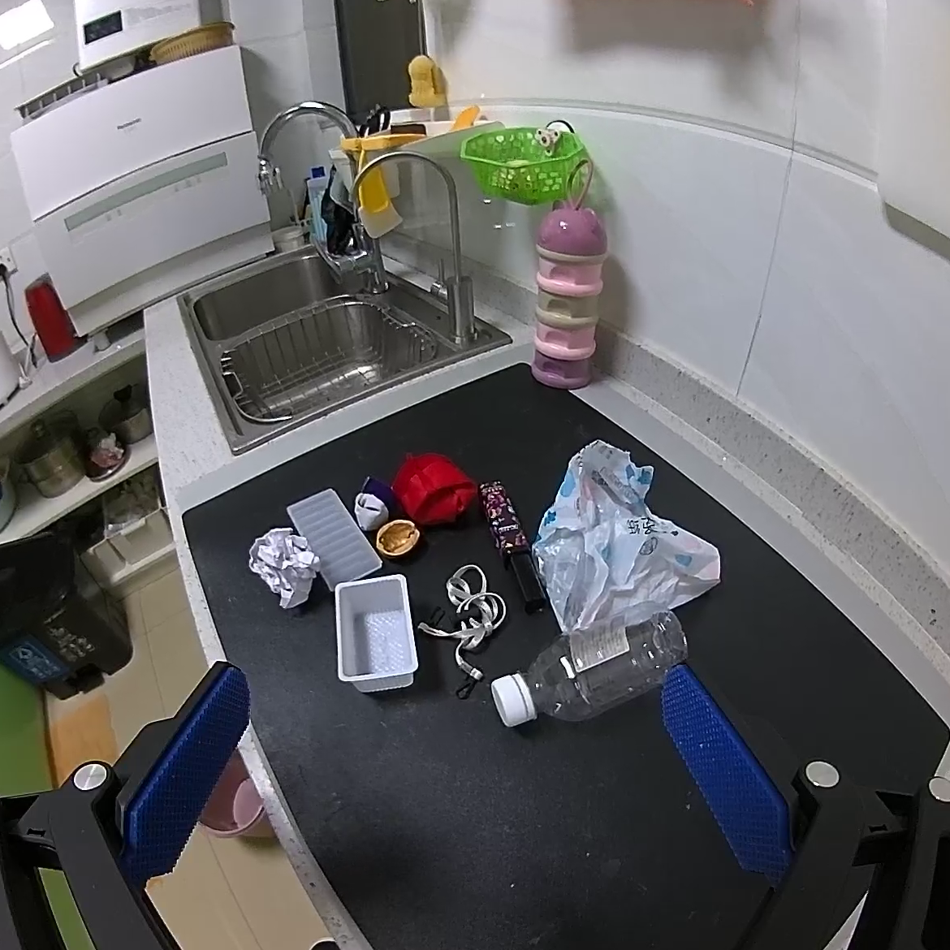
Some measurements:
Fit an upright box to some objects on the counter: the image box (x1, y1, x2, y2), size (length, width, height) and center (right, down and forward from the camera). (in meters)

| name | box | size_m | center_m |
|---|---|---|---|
| white plastic container | [335, 574, 418, 693] | [0.090, 0.055, 0.037] | [-0.072, 0.116, 0.339] |
| crumpled white paper | [248, 528, 321, 609] | [0.059, 0.045, 0.049] | [-0.151, 0.075, 0.378] |
| red cloth | [391, 454, 477, 526] | [0.057, 0.056, 0.050] | [-0.034, 0.019, 0.432] |

